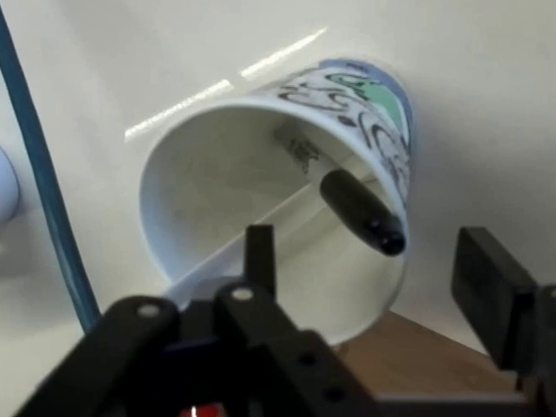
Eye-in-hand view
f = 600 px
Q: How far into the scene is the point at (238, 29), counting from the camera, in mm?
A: About 277 millimetres.
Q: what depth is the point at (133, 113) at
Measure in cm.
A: The point at (133, 113) sits about 31.7 centimetres away.
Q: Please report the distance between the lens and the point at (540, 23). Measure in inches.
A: Estimated at 9.3 inches.
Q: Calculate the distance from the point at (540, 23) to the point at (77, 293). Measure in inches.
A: Around 8.2 inches.
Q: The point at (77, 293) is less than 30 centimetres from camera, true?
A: Yes.
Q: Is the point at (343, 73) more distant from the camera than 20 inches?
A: No.
